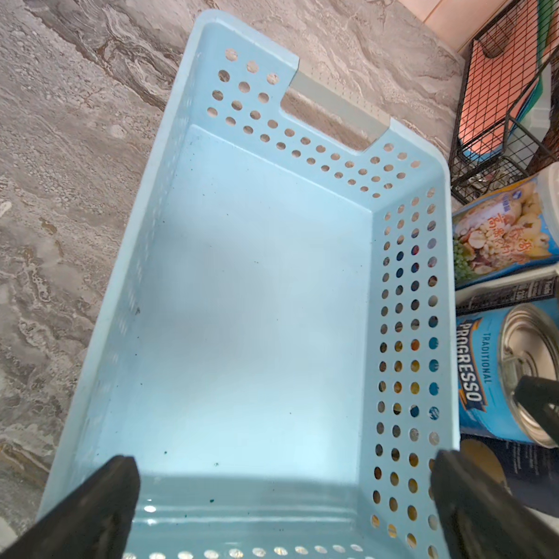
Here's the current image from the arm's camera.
Along the direction of approach, how far does the light blue basket located at (276, 404) lie ahead of the tips? Report lengths in inches. Roughly is fine.
=> 4
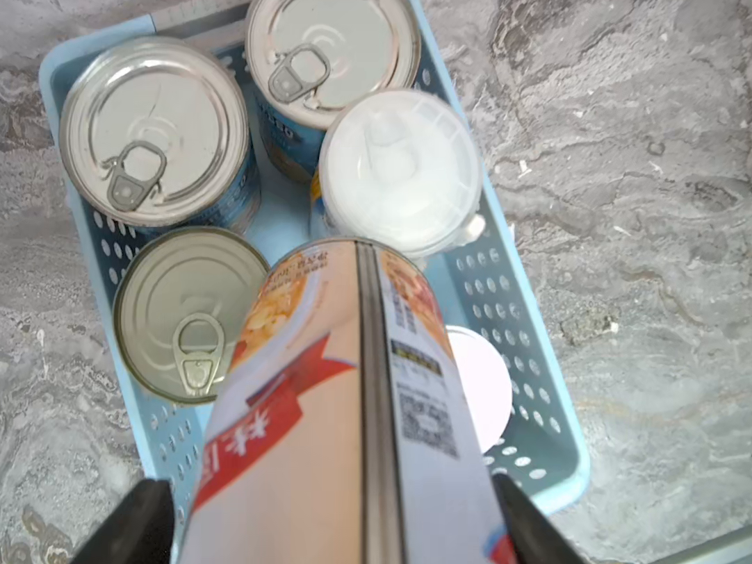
Along the direction of approach, how far does the silver-topped tin located at (156, 138) lie ahead of the tips? Report lengths in inches. Roughly is fine.
=> 5
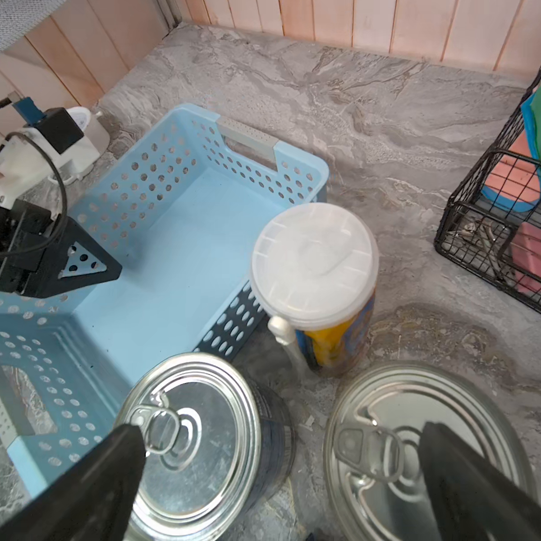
Along the direction of approach, how far does the basket located at (180, 209) lie ahead of the tips? Report lengths in inches. Roughly is fine.
=> 12
